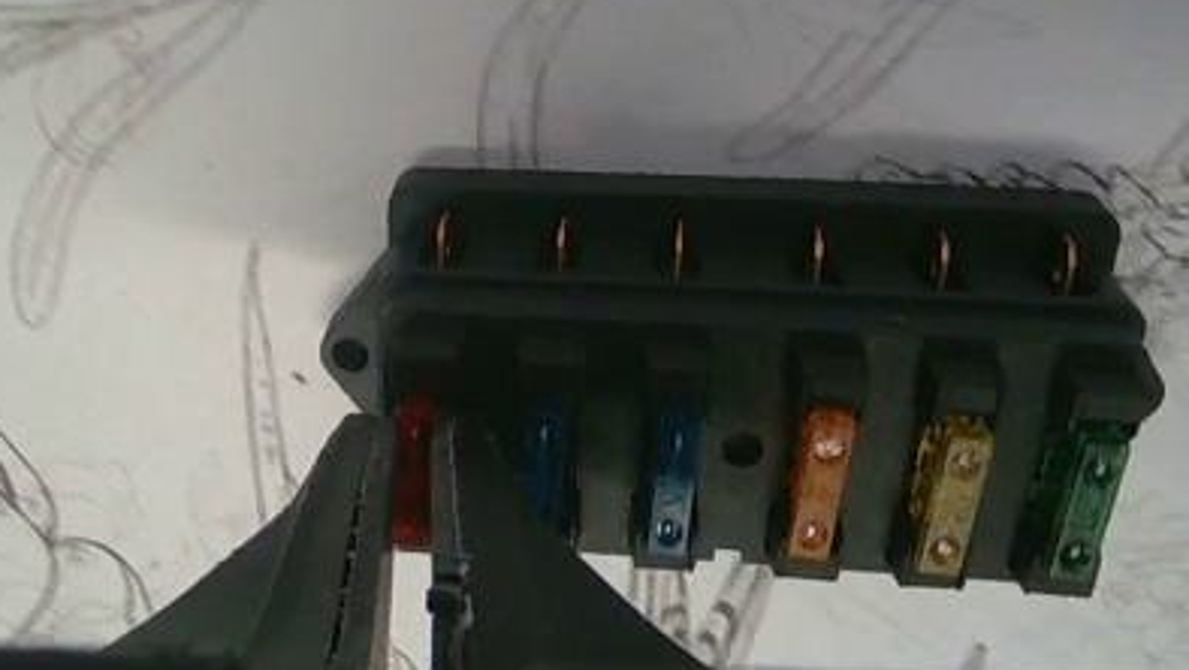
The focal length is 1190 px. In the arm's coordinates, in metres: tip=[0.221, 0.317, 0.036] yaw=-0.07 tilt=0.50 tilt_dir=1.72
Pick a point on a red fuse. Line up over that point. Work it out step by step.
Red fuse: pixel (420, 408)
Going straight down, the gripper lands at: (402, 377)
Error right in the picture ≈ 0.005 m
Error up in the picture ≈ 0.005 m, after correcting for the viewing angle (in raw pixels, the point is below the landing spot)
Picture right, in the arm's axes = (cos(yaw), sin(yaw)) = (cos(-0.07), sin(-0.07)) = (0.998, -0.070)
Picture up, in the arm's axes = (-sin(yaw), cos(yaw)) = (0.070, 0.998)
Move = error right × picture right + error up × picture up = 0.005 × (0.998, -0.070) + 0.005 × (0.070, 0.998) = (0.005, 0.005) m
Goal = tip + move = (0.221, 0.317) + (0.005, 0.005) = (0.226, 0.322) m
Distance to move = √(0.005² + 0.005²) = 0.007 m
Lined up to begin with (within 0.02 m)? 0.007 < 0.02, so yes
